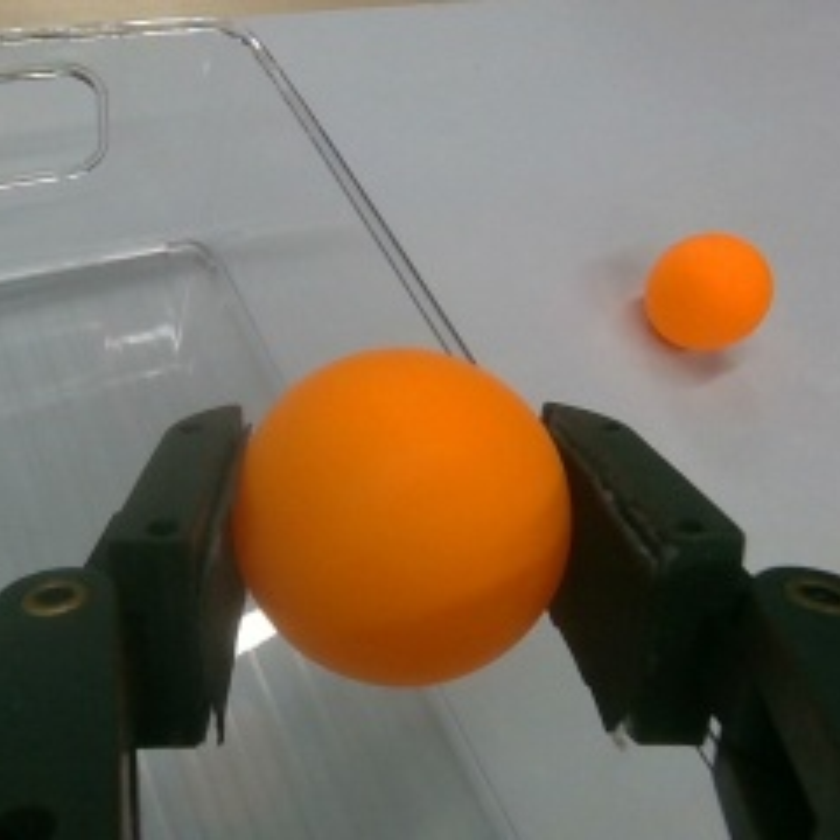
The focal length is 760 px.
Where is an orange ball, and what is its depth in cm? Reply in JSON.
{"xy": [404, 502], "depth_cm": 6.7}
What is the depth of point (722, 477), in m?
0.247
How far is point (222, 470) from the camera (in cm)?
8.4
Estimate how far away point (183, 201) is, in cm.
25.9
